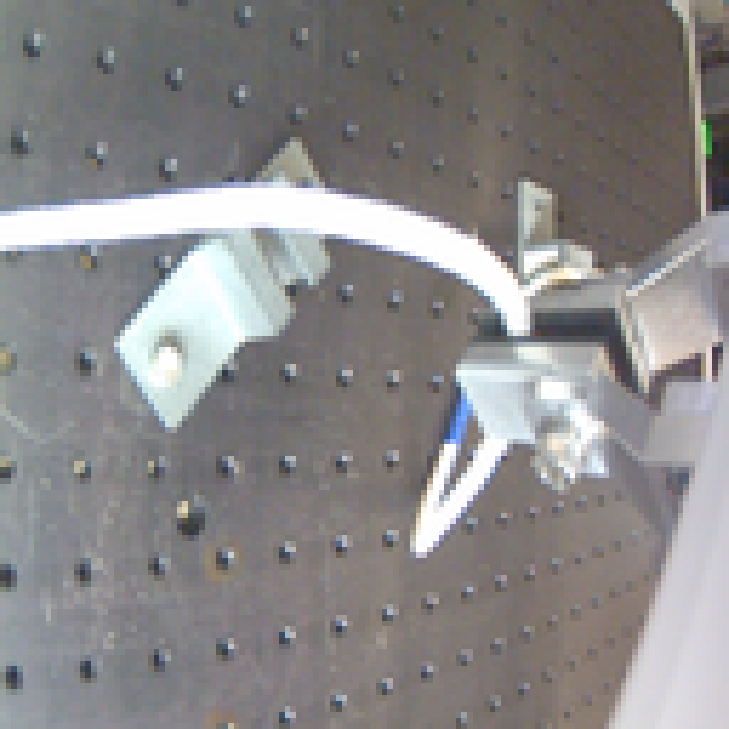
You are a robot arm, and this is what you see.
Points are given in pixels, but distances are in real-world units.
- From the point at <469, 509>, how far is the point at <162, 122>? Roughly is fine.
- 187mm
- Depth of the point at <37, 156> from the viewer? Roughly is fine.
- 164mm
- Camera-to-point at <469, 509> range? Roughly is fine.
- 278mm
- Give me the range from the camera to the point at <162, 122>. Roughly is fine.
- 190mm
